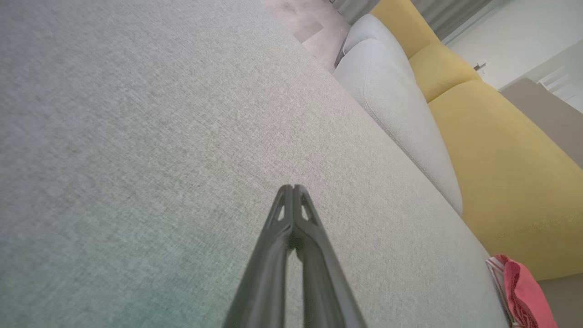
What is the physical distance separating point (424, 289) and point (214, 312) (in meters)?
0.21

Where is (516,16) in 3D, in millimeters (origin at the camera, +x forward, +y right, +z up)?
(1906, 2092, 1467)

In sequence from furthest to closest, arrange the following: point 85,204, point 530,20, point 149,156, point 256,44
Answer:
point 530,20, point 256,44, point 149,156, point 85,204

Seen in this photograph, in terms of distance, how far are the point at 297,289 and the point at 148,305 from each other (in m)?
0.08

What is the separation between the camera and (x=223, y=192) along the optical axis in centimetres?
13.9

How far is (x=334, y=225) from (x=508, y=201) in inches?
32.89

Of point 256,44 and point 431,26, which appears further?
point 431,26

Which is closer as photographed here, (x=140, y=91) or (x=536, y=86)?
(x=140, y=91)

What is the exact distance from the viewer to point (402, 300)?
0.20 meters

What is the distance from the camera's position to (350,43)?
1.62 m

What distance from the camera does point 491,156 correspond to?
33.27 inches

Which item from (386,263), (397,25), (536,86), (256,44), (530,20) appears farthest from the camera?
(397,25)

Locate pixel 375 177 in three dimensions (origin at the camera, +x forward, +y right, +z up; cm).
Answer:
(26.4, 9.9, -0.4)

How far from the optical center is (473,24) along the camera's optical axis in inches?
97.92

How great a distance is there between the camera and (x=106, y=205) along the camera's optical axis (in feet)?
0.34

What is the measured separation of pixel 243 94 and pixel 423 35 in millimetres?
2847

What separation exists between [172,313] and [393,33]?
2.97m

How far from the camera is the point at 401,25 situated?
2278 millimetres

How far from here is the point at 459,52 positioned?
2316 millimetres

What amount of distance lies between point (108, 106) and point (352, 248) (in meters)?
0.19

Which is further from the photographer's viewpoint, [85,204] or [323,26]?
[323,26]

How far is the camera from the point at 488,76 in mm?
1685

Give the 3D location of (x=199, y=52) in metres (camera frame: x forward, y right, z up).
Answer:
(0.180, -0.076, 0.100)
